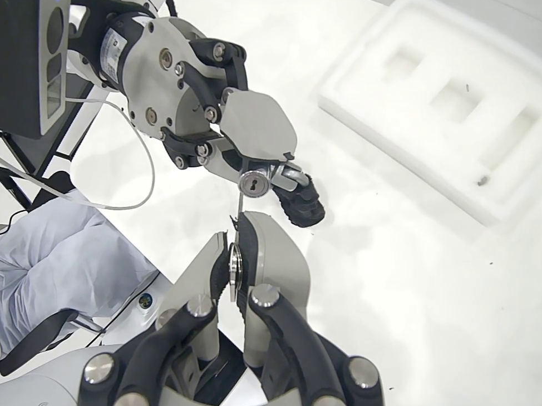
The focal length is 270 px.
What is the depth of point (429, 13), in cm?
35.2
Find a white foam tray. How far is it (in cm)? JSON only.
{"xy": [452, 98], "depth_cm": 34.5}
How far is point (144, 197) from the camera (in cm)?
54.6
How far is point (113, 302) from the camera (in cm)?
68.8
